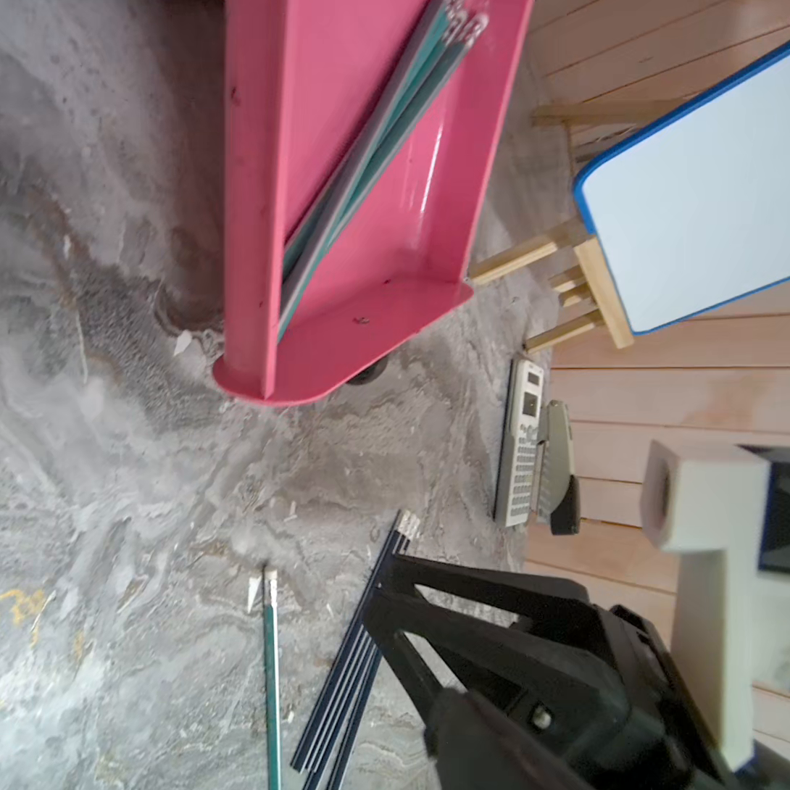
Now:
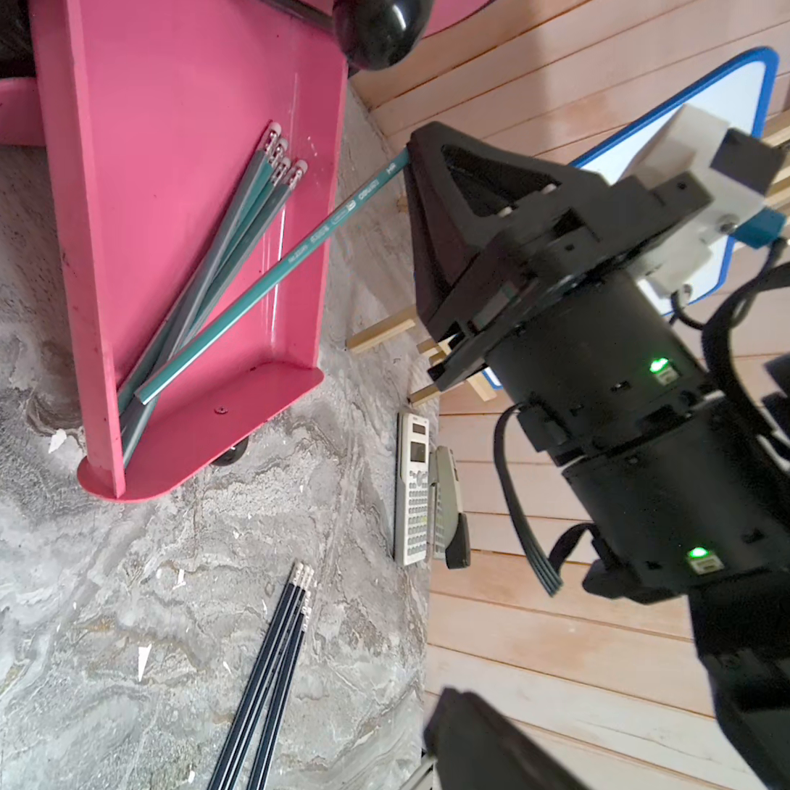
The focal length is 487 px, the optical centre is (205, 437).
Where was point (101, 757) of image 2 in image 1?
[210, 685]
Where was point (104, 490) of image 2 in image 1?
[247, 390]
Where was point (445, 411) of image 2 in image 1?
[557, 364]
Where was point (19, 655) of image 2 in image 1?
[138, 570]
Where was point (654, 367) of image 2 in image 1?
moved
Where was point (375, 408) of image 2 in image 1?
[490, 351]
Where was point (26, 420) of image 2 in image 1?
[153, 315]
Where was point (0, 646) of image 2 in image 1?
[121, 558]
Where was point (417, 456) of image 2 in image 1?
[529, 409]
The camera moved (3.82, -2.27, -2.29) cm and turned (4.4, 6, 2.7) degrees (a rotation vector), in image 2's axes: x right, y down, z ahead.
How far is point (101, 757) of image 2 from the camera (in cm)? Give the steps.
Match in image 1: (210, 685)
Lens distortion: small, but non-square pixels can throw off triangulation
Estimated depth ≈ 26.0 cm
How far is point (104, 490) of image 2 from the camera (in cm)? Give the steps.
Match in image 1: (247, 390)
Lens distortion: small
With the camera's turn undone = (247, 390) rotated by (-4.4, -6, -2.7) degrees = (194, 427)
Parallax in x = 194 - 104 = 90 px
Pixels from centre = 194 - 205 = -11 px
Depth = (focal length * move right - pixels from centre * move ahead) / parallax = (487 * 3.82 - (-11) * (-2.29)) / 90 = (1860.34 - 25.19) / 90 = 1835.15 / 90 = 20.4 cm
